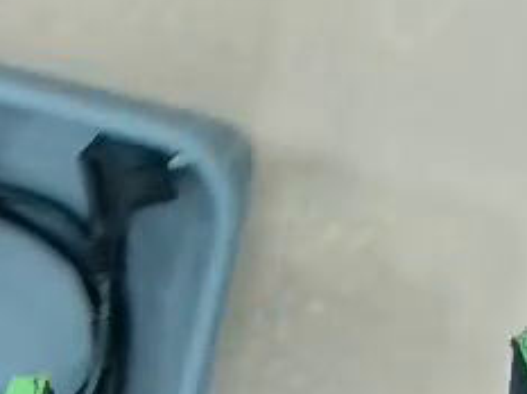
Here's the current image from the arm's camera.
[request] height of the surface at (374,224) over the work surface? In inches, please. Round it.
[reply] Its height is 0 inches.
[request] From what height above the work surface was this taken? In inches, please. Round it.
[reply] The camera is at 13 inches.
